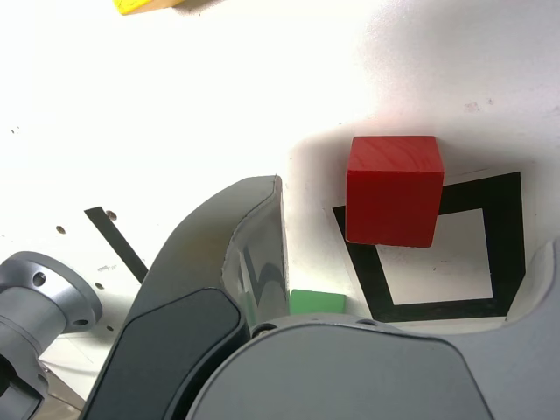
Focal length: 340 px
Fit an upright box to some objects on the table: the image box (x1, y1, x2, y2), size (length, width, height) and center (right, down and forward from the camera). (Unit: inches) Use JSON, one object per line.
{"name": "red wooden cube", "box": [346, 136, 444, 248], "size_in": [1.6, 1.6, 1.5], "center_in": [2.1, -0.5, 6.7]}

